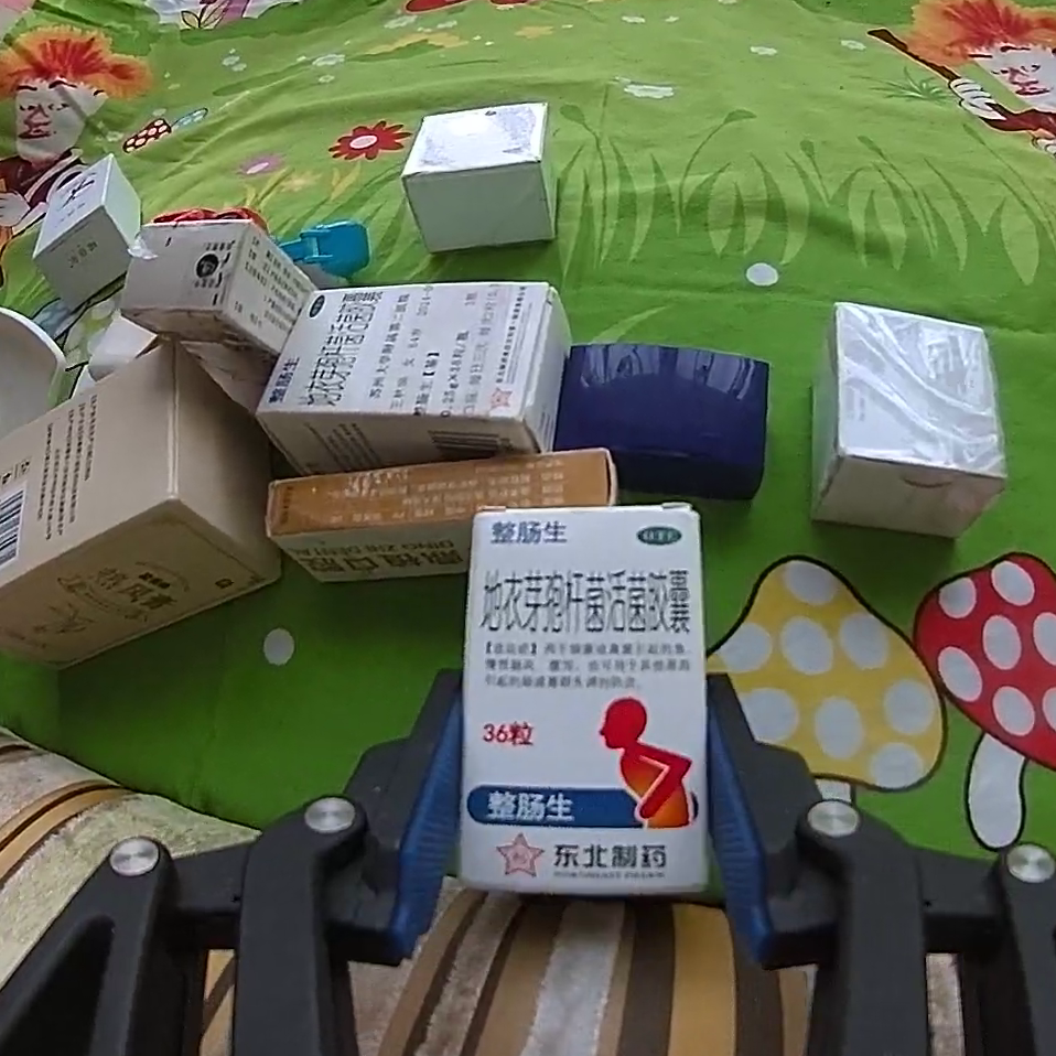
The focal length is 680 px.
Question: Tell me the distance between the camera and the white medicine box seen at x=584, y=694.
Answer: The camera is 10.8 centimetres from the white medicine box seen at x=584, y=694.

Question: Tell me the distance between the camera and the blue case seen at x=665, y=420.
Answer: The camera is 15.1 centimetres from the blue case seen at x=665, y=420.

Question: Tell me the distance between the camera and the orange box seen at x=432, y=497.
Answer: The camera is 14.1 centimetres from the orange box seen at x=432, y=497.

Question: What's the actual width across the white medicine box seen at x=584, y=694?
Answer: It's about 4.0 centimetres across.

